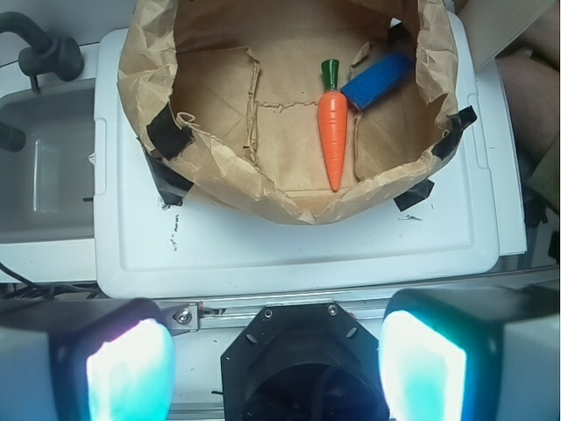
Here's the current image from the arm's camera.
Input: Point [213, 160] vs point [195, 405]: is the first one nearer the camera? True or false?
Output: True.
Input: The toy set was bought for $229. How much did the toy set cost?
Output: $229
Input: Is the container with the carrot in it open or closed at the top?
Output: Open
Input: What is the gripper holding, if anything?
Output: The gripper isn't holding anything.
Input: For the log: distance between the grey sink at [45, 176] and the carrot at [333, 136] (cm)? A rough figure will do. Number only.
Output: 37
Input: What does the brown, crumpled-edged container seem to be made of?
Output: It seems to be made of brown paper.
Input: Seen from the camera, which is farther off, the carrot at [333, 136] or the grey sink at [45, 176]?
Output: grey sink
